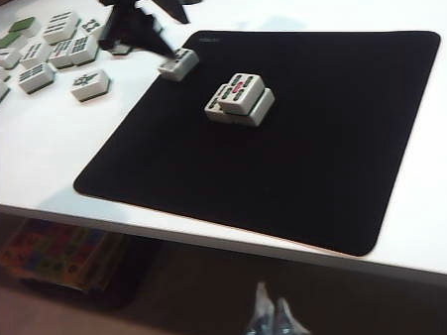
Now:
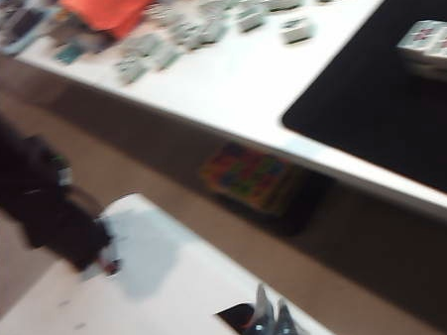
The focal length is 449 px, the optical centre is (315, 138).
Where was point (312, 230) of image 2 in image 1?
[145, 297]
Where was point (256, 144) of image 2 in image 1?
[48, 213]
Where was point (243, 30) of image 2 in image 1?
[26, 92]
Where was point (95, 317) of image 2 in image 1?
out of view
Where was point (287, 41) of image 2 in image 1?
[79, 99]
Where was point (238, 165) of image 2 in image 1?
[46, 241]
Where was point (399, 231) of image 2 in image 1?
[238, 276]
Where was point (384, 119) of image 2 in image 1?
[185, 167]
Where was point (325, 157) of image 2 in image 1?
[128, 214]
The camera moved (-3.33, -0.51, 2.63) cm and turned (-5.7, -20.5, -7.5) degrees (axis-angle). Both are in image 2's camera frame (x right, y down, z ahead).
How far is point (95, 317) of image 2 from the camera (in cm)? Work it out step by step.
Match in image 1: out of view, so can't triangulate
Depth ≈ 48.5 cm
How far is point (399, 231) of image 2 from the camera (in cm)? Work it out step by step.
Match in image 1: (238, 276)
Lens distortion: small
Without the rotation = (238, 276) rotated by (5.7, 20.5, 7.5) degrees = (386, 227)
Parallax in x = 386 - 399 = -13 px
Pixels from centre = 386 - 315 = 71 px
Depth = (focal length · move right - pixels from centre · move ahead) / parallax = (449 · (-3.33) - 71 · 2.63) / (-13) = (-1495.17 - 186.73) / (-13) = -1681.9 / (-13) = 129.4 cm
